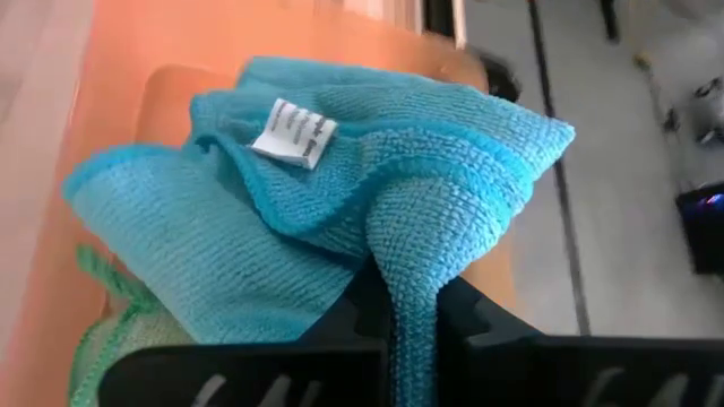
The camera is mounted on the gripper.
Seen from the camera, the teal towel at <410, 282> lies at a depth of 8.1 cm.
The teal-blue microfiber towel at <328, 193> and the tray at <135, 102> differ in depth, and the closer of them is the teal-blue microfiber towel.
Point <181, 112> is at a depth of 17.9 cm.
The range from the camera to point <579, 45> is 202.7 cm.
